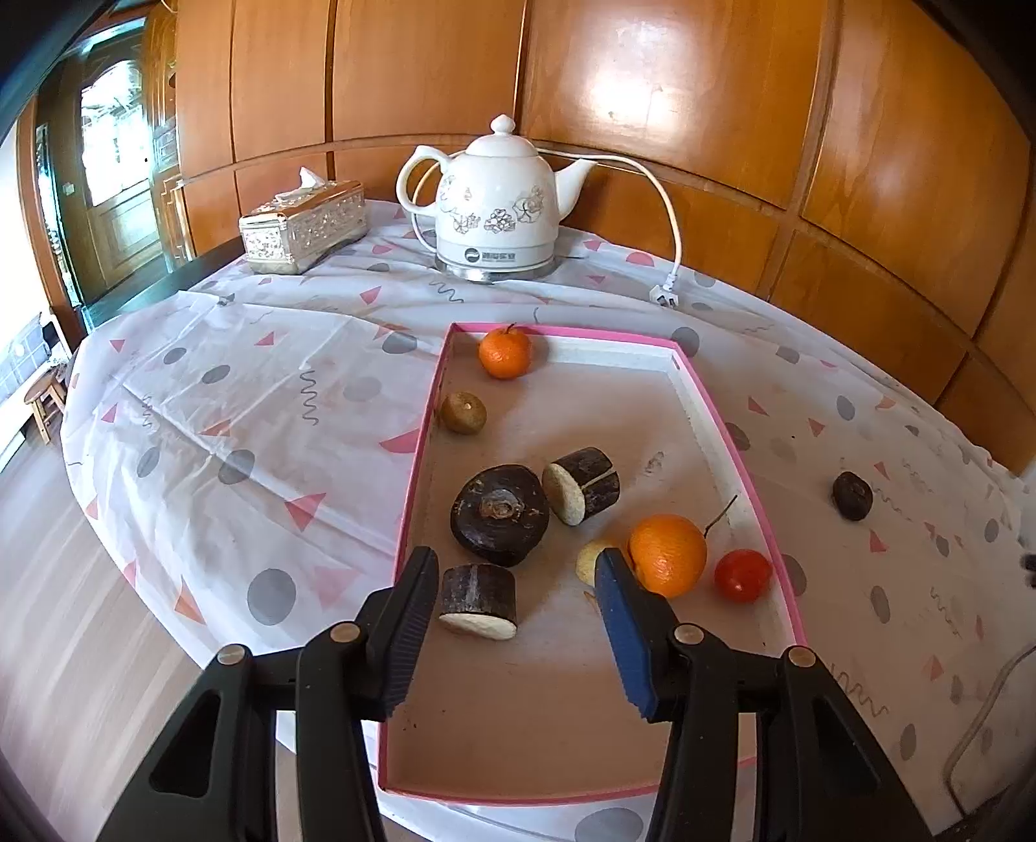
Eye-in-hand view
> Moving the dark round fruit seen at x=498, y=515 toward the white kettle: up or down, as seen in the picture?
up
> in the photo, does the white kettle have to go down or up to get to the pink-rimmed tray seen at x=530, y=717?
down
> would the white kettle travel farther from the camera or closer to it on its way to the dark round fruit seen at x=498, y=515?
closer
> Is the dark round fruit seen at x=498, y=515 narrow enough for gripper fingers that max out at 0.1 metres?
yes
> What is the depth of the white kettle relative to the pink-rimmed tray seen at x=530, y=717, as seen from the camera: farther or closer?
farther
